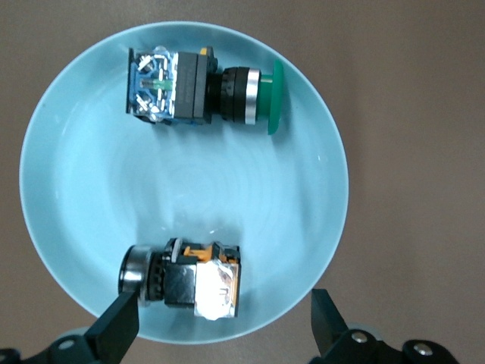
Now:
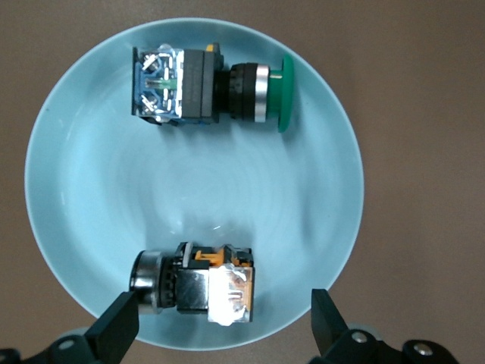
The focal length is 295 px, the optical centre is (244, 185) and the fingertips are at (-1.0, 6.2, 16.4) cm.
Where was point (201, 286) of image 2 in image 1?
[188, 281]
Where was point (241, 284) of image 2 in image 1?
[227, 280]
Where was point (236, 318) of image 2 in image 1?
[222, 312]
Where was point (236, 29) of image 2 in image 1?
[229, 34]
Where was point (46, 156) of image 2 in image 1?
[41, 151]
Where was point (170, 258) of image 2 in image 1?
[159, 253]
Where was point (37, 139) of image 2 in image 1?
[33, 134]
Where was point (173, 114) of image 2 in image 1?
[166, 114]
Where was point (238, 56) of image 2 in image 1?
[232, 59]
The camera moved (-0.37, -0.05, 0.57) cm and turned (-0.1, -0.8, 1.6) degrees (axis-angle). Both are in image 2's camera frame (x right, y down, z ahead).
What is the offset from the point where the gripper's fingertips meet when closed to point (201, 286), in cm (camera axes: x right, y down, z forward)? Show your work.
Same point in image 1: (188, 281)
Lens distortion: small
With the camera's turn undone = (188, 281) rotated by (0.1, 0.8, -1.6) degrees = (195, 282)
Shift in x = 195 - 201 = -6 px, too small to triangulate
Estimated depth ≈ 15.9 cm
Right of the camera = (x - centre x) * depth / focal length = (201 - 244) * 15.9 / 295 = -2.3 cm
Down from the camera = (y - centre y) * depth / focal length = (286 - 185) * 15.9 / 295 = 5.4 cm
Offset = (right, down, depth) - fingertips = (-2.3, 5.4, 15.9) - (-1.0, 6.2, 16.4) = (-1.3, -0.8, -0.5) cm
Would the fingertips close on that exact spot? yes
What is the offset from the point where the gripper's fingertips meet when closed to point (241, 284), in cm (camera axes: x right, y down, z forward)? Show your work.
Same point in image 1: (227, 280)
Lens distortion: small
With the camera's turn undone = (227, 280) rotated by (0.1, 0.8, -1.6) degrees = (234, 280)
Shift in x = 234 - 241 = -7 px, too small to triangulate
Estimated depth ≈ 16.1 cm
Right of the camera = (x - centre x) * depth / focal length = (241 - 244) * 16.1 / 295 = -0.2 cm
Down from the camera = (y - centre y) * depth / focal length = (284 - 185) * 16.1 / 295 = 5.4 cm
Offset = (right, down, depth) - fingertips = (-0.2, 5.4, 16.1) - (-1.0, 6.2, 16.4) = (0.8, -0.8, -0.3) cm
Would the fingertips close on that exact spot? yes
